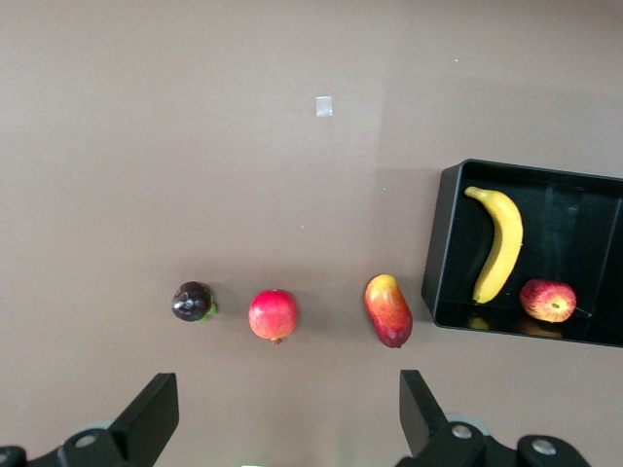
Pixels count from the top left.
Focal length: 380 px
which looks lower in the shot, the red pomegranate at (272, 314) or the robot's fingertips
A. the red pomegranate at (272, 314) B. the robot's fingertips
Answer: B.
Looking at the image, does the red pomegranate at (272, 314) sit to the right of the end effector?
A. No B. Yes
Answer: A.
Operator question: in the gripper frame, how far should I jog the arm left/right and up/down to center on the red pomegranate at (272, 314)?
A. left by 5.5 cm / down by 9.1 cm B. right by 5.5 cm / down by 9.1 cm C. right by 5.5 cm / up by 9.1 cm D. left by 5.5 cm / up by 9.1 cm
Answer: A.
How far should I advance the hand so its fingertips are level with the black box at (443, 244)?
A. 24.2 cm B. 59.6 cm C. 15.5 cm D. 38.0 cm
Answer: D.
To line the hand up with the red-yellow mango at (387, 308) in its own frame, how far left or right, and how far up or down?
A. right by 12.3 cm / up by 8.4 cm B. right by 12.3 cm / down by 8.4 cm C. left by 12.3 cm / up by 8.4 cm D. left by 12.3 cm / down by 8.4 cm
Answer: B.
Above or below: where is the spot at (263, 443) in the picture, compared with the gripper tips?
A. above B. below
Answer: B.
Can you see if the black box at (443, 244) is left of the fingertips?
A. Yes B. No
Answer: B.
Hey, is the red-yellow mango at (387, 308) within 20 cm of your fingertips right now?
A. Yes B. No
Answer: B.
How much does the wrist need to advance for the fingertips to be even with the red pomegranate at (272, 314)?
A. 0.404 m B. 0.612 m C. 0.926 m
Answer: A.
